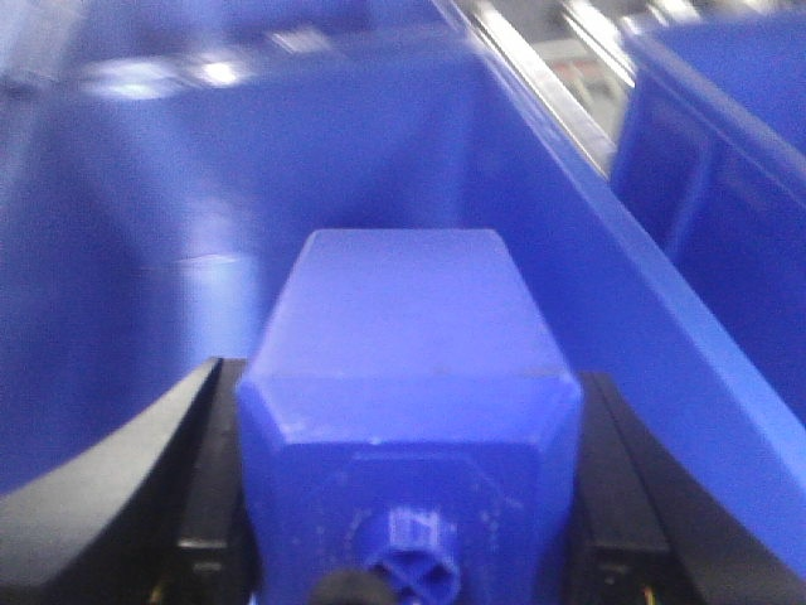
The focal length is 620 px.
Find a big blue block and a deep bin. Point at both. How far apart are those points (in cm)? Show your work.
Big blue block: pixel (409, 391), depth: about 7.9 cm
Deep bin: pixel (166, 202), depth: about 50.4 cm
Gap in the image plane: about 19.6 cm
Depth gap = 50.4 - 7.9 = 42.5 cm
Straight-line distance = sqrt(gap in the image plane^2 + depth gap^2) = sqrt(19.6^2 + 42.5^2) = 46.8 cm
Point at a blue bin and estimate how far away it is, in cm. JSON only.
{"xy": [709, 169], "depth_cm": 42.4}
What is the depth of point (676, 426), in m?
0.296
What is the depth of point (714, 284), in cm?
44.4
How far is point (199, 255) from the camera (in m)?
0.546
